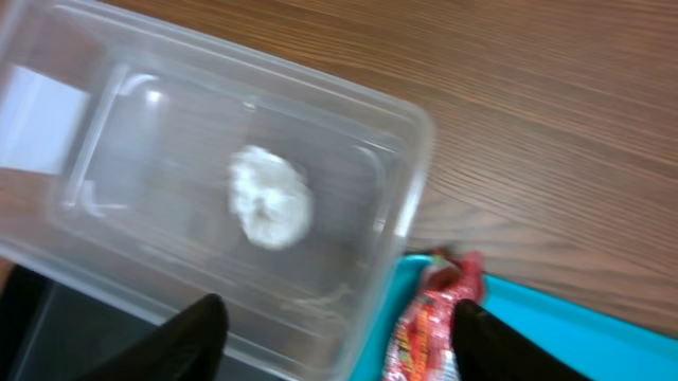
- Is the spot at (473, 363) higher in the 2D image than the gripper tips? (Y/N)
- N.
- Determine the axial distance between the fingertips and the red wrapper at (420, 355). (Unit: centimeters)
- Only counting the approach direction, the red wrapper at (420, 355) is forward of the fingertip plane by 11.7 cm.
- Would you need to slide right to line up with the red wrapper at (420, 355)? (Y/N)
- Y.
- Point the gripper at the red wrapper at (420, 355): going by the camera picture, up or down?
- To point straight at the red wrapper at (420, 355), the robot's hand shifts in its camera picture down.
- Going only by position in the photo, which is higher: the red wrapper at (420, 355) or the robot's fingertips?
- In the photo, the robot's fingertips appear higher than the red wrapper at (420, 355).
